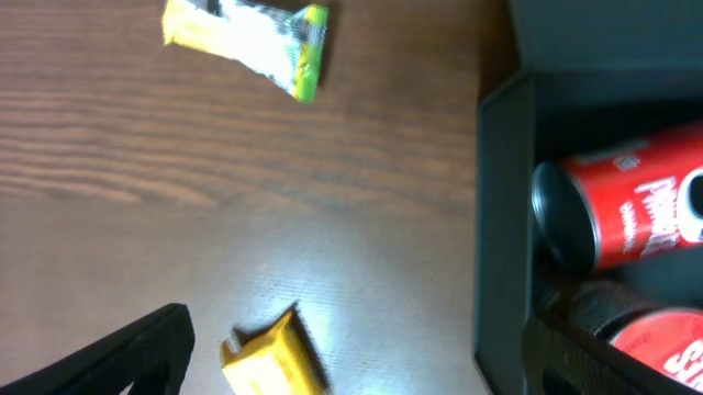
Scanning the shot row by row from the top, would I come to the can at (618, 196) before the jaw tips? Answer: yes
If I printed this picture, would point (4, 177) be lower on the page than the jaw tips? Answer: no
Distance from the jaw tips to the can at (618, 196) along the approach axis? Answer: 9.0 cm
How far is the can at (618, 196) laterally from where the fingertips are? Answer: 13.4 cm right
